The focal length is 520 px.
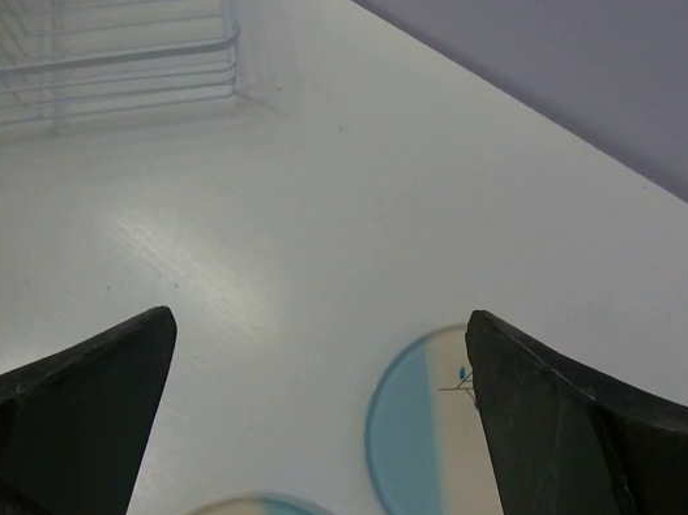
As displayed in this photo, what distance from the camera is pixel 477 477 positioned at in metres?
0.43

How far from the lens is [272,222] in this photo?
50.0 cm

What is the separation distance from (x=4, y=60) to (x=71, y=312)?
298 mm

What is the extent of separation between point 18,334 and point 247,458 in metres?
0.24

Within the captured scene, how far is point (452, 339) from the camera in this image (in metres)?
0.47

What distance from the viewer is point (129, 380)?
0.12 metres

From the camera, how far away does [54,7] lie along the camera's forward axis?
22.25 inches

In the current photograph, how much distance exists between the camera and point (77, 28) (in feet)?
1.83

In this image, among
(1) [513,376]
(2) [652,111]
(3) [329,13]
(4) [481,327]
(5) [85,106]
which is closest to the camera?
(1) [513,376]

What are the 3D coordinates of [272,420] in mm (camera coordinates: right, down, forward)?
(-62, 142, 445)

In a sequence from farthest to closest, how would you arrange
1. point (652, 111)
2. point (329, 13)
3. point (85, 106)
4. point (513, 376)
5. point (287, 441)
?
point (329, 13) > point (85, 106) > point (652, 111) > point (287, 441) > point (513, 376)

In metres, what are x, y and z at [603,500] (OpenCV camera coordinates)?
(0.037, 0.035, 0.074)

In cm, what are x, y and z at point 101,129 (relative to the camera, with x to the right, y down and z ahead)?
(-25.0, -13.2, 52.2)

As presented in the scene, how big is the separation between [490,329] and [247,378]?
0.36 meters

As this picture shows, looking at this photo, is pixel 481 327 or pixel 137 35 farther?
pixel 137 35

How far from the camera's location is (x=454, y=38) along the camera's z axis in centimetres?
54.6

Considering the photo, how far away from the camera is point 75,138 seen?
1.698ft

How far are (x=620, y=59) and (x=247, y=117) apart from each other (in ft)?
1.17

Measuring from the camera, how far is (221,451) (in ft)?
1.43

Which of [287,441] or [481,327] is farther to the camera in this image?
[287,441]

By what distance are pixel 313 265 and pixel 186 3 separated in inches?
13.51

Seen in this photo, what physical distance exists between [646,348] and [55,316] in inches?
21.61

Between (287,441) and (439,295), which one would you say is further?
(439,295)
